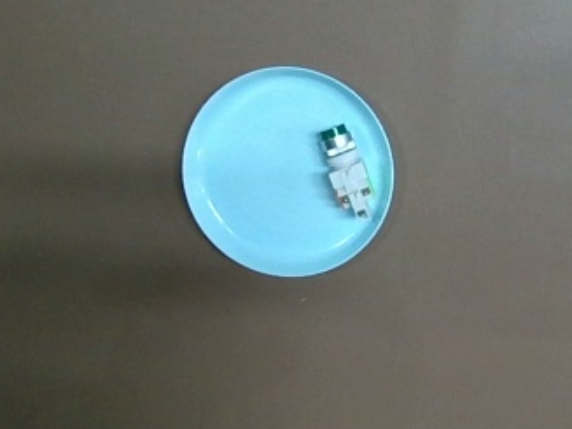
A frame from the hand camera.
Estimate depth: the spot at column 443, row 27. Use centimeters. The camera is 55.5cm from the spot at column 443, row 27.
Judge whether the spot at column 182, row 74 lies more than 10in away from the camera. Yep.
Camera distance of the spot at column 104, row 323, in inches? That's 26.4in.
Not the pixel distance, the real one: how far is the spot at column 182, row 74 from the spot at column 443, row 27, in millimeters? About 228mm, straight-line.
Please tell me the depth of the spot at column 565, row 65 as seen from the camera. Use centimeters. Maybe 54.4cm.
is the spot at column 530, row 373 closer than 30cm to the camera Nope.
